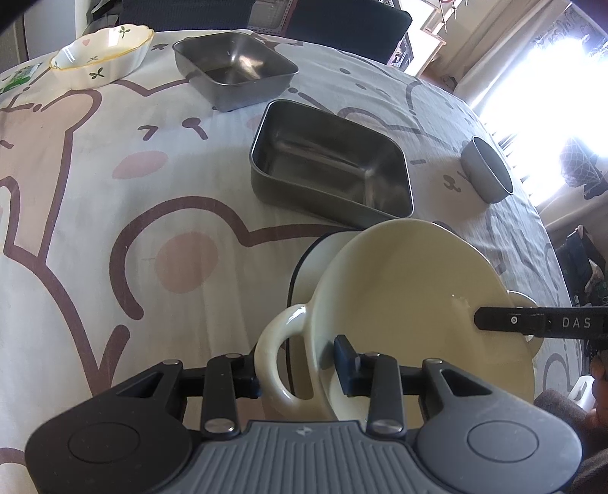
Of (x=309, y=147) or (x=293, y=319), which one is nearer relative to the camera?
(x=293, y=319)

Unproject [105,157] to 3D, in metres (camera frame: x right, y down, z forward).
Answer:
(-0.178, -0.108, 0.193)

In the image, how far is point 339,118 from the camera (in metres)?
0.234

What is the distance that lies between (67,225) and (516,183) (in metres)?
0.724

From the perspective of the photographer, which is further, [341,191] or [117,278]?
[341,191]

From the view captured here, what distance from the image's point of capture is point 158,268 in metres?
0.178

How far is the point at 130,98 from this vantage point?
226 millimetres

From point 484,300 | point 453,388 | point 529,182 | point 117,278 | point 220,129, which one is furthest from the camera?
point 529,182

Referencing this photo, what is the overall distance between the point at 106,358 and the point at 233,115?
0.831ft

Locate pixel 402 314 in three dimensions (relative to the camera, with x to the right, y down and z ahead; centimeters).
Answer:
(7.0, 2.6, 19.2)

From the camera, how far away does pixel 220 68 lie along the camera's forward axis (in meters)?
0.286

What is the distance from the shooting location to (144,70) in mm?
249

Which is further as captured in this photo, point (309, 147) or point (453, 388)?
point (309, 147)

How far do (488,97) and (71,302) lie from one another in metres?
3.134

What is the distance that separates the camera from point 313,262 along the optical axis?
160 mm

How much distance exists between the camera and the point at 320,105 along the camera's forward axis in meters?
0.311

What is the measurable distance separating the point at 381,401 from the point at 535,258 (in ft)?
1.589

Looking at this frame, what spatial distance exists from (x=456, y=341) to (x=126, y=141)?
1.097 ft

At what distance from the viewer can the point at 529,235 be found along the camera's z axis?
15.26 inches

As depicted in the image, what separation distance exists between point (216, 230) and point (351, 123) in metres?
0.159

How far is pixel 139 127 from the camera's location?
21.5cm

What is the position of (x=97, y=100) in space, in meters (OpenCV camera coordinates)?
(-0.234, -0.203, 0.212)

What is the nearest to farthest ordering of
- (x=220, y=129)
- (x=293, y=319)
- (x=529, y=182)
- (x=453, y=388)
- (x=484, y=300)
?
1. (x=453, y=388)
2. (x=293, y=319)
3. (x=484, y=300)
4. (x=220, y=129)
5. (x=529, y=182)
